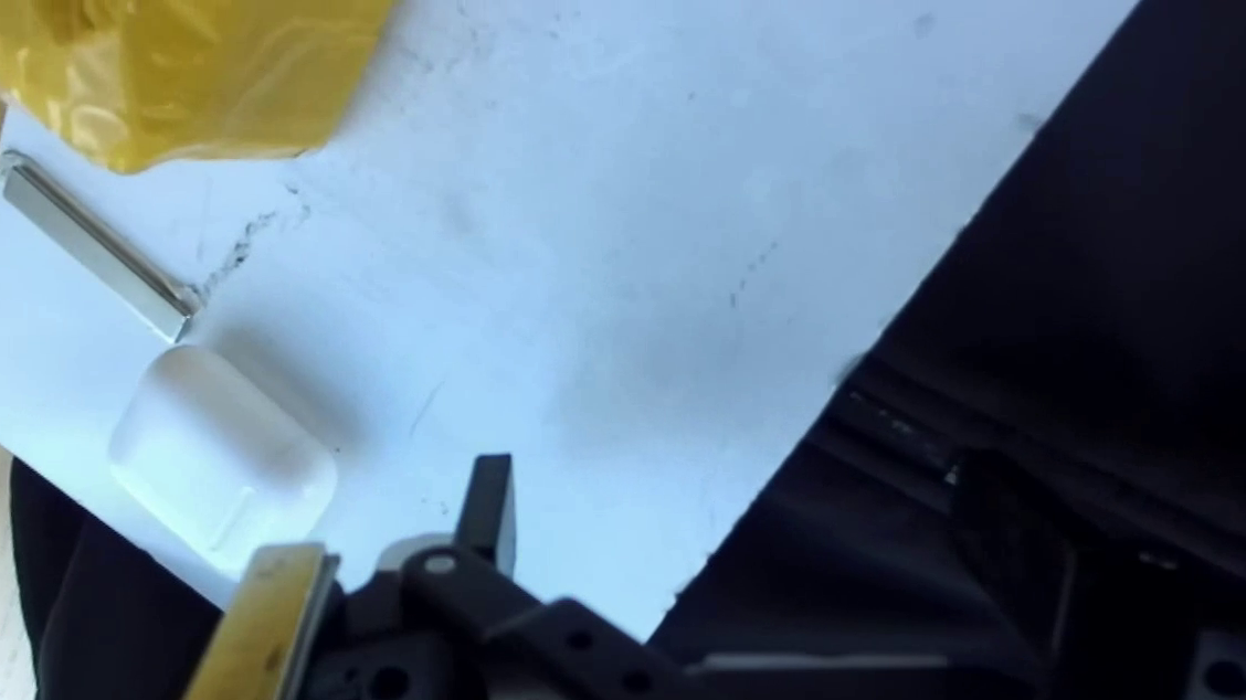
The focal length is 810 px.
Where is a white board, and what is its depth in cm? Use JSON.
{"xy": [571, 277], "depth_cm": 17.1}
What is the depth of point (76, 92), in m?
0.126
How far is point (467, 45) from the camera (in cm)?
16.4
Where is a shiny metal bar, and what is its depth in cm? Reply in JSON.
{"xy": [95, 248], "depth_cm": 19.9}
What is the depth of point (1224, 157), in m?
0.140
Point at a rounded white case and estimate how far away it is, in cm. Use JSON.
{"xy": [218, 454], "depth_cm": 18.5}
